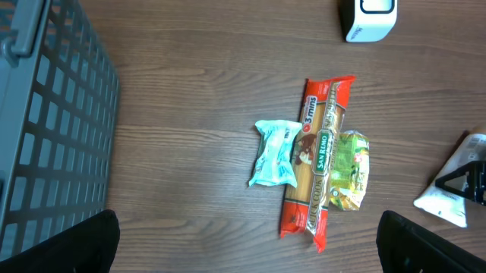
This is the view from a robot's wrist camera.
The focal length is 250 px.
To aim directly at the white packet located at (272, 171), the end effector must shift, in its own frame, down.
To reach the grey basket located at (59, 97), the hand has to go left.
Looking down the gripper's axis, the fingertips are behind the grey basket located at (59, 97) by 176 millimetres.
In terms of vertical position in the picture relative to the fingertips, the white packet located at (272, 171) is further up.
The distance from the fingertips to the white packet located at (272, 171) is 330 millimetres.
